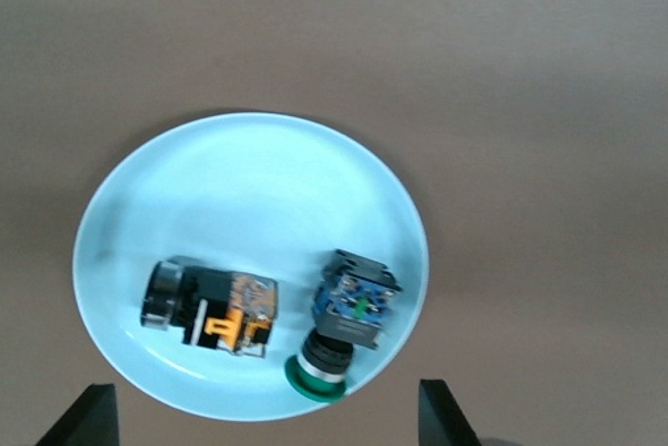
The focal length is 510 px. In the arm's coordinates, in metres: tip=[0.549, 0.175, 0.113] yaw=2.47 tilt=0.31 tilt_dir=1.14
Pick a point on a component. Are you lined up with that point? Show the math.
Component: pixel (224, 310)
Where the gripper would land: (265, 228)
Error right in the image ≈ -0.022 m
Error up in the image ≈ -0.027 m
Image right, in the arm's axes = (cos(yaw), sin(yaw)) = (cos(2.47), sin(2.47)) = (-0.783, 0.622)
Image up, in the arm's axes = (-sin(yaw), cos(yaw)) = (-0.622, -0.783)
Move = error right · image right + error up · image up = -0.022 · (-0.783, 0.622) + (-0.027) · (-0.622, -0.783) = (0.034, 0.007) m
Target = tip + move = (0.549, 0.175) + (0.034, 0.007) = (0.583, 0.182) m
Length of the move = √(0.034² + 0.007²) = 0.035 m
Lined up (within 0.02 m)? 0.035 ≥ 0.02, so no
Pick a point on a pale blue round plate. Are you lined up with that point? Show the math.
Pale blue round plate: pixel (256, 193)
Where the gripper would land: (265, 228)
Error right in the image ≈ -0.003 m
Error up in the image ≈ 0.020 m
Image right, in the arm's axes = (cos(yaw), sin(yaw)) = (cos(2.47), sin(2.47)) = (-0.783, 0.622)
Image up, in the arm's axes = (-sin(yaw), cos(yaw)) = (-0.622, -0.783)
Move = error right · image right + error up · image up = -0.003 · (-0.783, 0.622) + 0.020 · (-0.622, -0.783) = (-0.010, -0.018) m
Target = tip + move = (0.549, 0.175) + (-0.010, -0.018) = (0.539, 0.157) m
Length of the move = √((-0.010)² + (-0.018)²) = 0.021 m
Lined up (within 0.02 m)? 0.021 ≥ 0.02, so no
